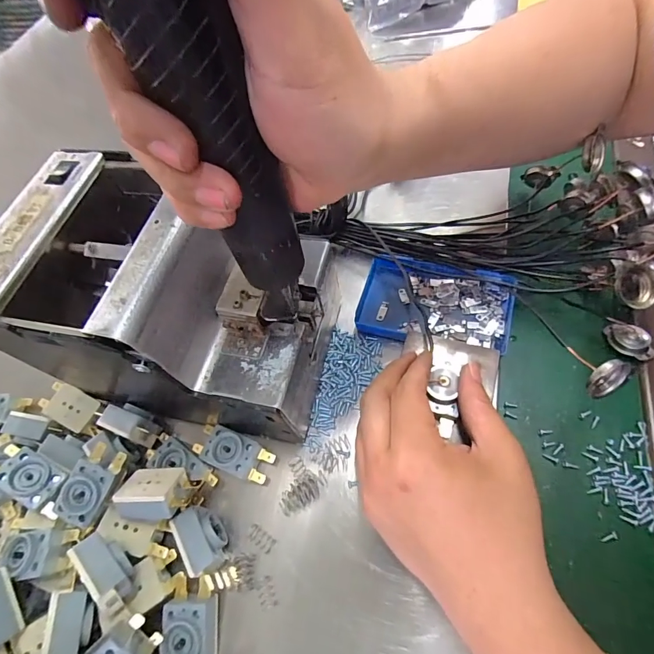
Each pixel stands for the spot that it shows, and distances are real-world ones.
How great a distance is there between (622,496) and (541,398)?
76mm

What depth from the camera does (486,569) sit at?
0.184 meters

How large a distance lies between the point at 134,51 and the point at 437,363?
0.754 ft

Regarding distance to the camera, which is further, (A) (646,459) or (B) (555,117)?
(A) (646,459)

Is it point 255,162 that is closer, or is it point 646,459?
point 255,162

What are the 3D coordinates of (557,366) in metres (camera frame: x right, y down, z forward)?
(0.181, 0.031, 0.307)

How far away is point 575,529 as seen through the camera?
0.827 ft

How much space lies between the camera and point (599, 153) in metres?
0.273

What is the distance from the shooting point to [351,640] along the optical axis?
22.1cm

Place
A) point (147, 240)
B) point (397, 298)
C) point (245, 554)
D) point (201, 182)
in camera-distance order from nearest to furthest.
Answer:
point (201, 182), point (147, 240), point (245, 554), point (397, 298)

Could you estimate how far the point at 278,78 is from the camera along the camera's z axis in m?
0.118

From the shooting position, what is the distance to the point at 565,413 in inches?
11.28

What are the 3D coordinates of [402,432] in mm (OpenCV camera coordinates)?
(39, 55, 203)

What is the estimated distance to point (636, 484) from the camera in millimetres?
259

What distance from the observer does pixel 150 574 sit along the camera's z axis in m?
0.241

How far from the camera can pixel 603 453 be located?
0.886ft

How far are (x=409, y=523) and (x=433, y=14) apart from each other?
2.234 ft

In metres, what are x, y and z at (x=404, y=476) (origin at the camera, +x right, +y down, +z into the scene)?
(0.038, 0.074, 0.192)

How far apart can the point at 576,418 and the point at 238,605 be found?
26.0cm

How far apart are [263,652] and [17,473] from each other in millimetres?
191

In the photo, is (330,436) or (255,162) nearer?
(255,162)

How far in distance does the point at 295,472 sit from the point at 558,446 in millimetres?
186

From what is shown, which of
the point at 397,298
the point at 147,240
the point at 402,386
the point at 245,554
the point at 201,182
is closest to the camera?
the point at 201,182
